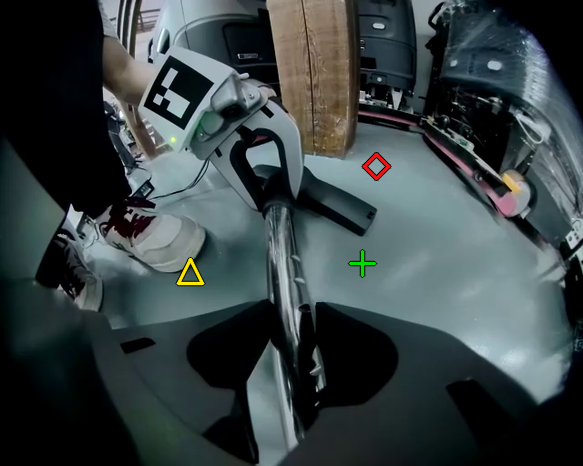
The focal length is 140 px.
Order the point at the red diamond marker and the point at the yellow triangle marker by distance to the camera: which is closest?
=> point at the yellow triangle marker
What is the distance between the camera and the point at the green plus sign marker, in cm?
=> 15.4
